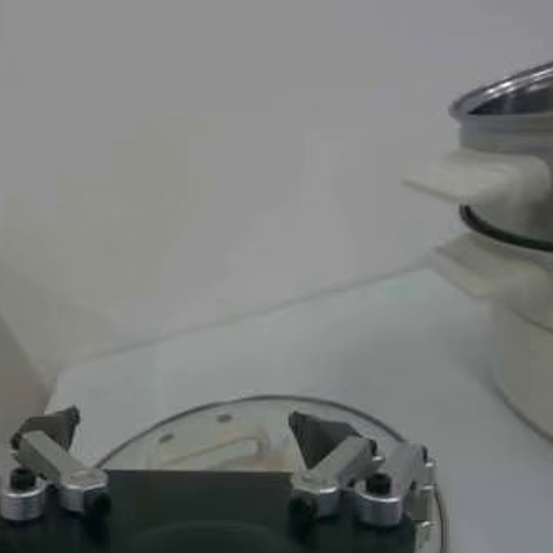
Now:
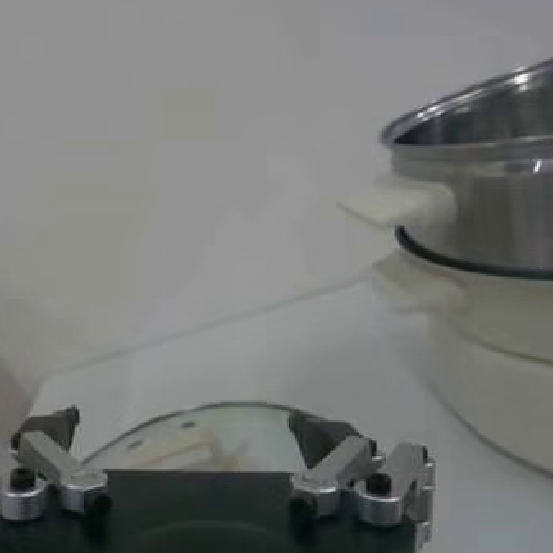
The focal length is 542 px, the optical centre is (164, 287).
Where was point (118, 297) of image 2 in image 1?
[144, 285]
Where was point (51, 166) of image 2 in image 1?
[79, 145]
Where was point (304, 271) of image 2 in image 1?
[338, 262]
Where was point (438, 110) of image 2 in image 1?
[511, 87]
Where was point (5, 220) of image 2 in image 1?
[29, 201]
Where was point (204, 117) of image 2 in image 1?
[241, 97]
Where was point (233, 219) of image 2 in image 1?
[267, 205]
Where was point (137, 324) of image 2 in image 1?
[161, 312]
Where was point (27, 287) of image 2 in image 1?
[48, 272]
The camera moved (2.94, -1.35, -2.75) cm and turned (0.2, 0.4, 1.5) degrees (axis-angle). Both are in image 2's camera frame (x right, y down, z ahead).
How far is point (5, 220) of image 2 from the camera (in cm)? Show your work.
Match in image 1: (29, 201)
Lens distortion: small
Without the rotation = (29, 201) rotated by (-0.2, -0.4, -1.5) degrees = (23, 206)
Disparity in x = 23 - 5 = 18 px
Pixels from centre = 23 - 164 = -141 px
Depth = (focal length * move right - pixels from centre * move ahead) / disparity = (542 * 2.94 - (-141) * (-2.75)) / 18 = (1593.48 - 387.75) / 18 = 1205.73 / 18 = 67.0 cm
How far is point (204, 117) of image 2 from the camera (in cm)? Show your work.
Match in image 1: (241, 97)
Lens distortion: small
Without the rotation = (241, 97) rotated by (-0.2, -0.4, -1.5) degrees = (232, 97)
Disparity in x = 232 - 204 = 28 px
Pixels from centre = 232 - 164 = 68 px
Depth = (focal length * move right - pixels from centre * move ahead) / disparity = (542 * 2.94 - 68 * (-2.75)) / 28 = (1593.48 - (-187)) / 28 = 1780.48 / 28 = 63.6 cm
